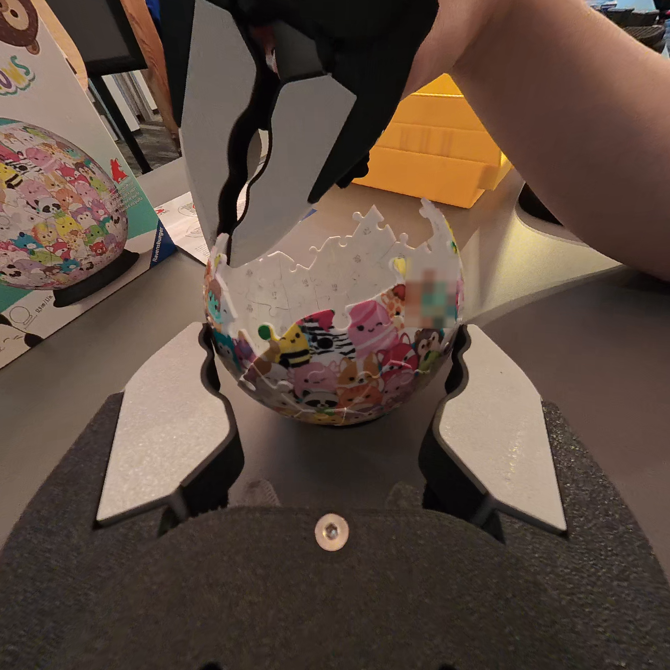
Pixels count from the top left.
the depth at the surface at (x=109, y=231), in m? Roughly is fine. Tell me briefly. From where the picture was taken, the surface at (x=109, y=231) is about 0.26 m away.
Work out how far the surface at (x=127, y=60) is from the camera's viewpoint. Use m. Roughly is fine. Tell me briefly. From the viewpoint of this photo, the surface at (x=127, y=60) is 0.65 m away.
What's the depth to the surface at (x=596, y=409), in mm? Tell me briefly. Seen from the camera, the surface at (x=596, y=409) lies at a depth of 168 mm.
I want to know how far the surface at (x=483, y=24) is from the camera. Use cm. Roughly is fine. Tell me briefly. The estimated depth of the surface at (x=483, y=24) from the camera is 14 cm.
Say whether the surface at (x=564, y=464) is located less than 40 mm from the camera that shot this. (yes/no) No.
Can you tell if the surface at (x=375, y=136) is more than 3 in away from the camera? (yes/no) Yes.
